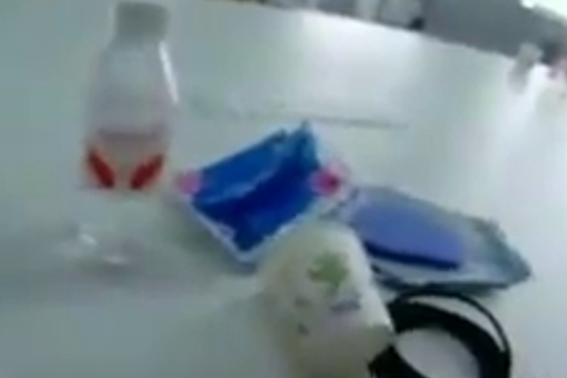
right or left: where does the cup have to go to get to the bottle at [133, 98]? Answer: left
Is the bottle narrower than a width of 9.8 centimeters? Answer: Yes.
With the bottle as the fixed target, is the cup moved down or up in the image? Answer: up
